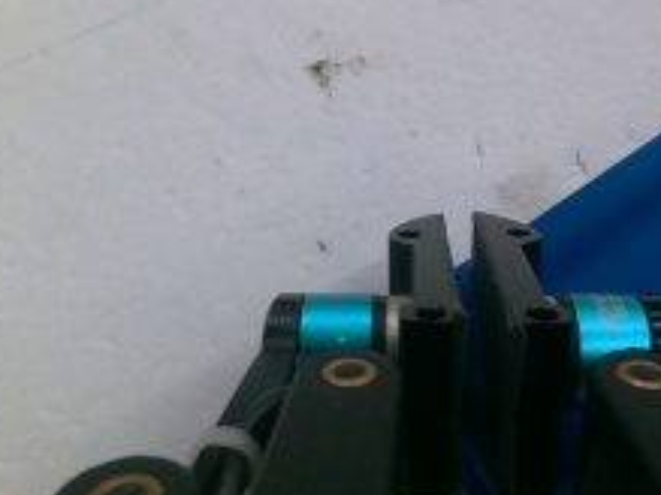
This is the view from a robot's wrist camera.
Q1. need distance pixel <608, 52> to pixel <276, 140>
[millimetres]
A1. 78 millimeters

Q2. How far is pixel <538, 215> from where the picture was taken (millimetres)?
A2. 112 millimeters

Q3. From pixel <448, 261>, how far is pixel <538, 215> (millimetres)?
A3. 32 millimeters

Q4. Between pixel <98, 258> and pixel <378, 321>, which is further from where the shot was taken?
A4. pixel <98, 258>

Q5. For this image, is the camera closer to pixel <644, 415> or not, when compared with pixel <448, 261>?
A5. yes

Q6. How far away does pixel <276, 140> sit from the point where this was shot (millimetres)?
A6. 135 millimeters

